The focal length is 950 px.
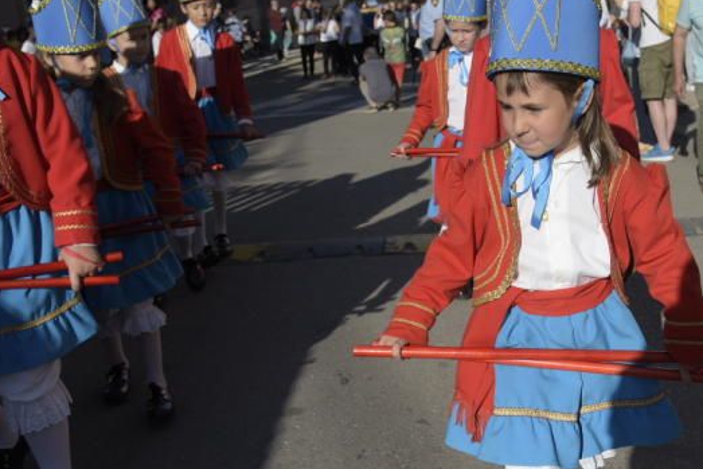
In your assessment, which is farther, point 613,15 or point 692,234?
point 613,15

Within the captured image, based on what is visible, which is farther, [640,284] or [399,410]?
[640,284]

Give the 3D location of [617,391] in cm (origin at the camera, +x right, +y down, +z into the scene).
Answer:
(71, 42, 247)

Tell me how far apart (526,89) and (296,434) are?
83.5 inches

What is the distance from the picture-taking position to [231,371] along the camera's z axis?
4.78 m

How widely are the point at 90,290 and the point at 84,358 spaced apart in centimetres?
124

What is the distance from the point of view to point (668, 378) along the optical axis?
226 centimetres

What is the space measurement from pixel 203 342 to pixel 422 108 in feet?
5.97

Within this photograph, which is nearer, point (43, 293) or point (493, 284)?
point (493, 284)

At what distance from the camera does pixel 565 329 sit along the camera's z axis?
2.51 metres

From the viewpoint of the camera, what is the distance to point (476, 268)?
261cm

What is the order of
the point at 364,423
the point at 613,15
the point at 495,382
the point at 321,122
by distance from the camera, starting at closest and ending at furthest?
1. the point at 495,382
2. the point at 364,423
3. the point at 613,15
4. the point at 321,122

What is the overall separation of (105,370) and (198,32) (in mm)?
2523

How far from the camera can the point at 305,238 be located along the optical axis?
7.19m

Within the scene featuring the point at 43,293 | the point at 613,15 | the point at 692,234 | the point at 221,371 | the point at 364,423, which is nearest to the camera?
the point at 43,293

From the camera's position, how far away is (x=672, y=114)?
29.7ft

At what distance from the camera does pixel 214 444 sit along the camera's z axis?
4.00 meters

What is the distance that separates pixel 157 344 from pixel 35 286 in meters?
1.22

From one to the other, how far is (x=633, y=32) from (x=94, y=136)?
6.85 metres

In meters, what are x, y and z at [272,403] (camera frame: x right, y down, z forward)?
(-0.36, 0.77, 4.35)

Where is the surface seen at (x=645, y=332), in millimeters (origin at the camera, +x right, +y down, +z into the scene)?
(1496, 499, 4691)

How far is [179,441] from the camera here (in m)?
4.07

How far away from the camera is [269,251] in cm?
689
